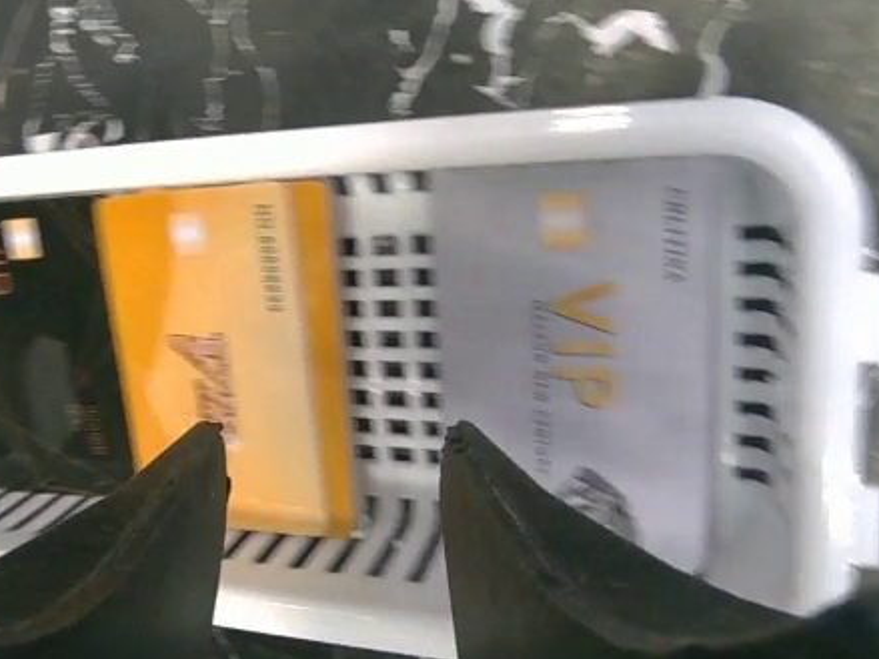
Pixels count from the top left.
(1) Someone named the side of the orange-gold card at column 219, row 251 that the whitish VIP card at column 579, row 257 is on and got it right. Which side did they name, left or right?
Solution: Right.
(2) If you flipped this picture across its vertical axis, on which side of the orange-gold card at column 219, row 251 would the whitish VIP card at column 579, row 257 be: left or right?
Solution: Left.
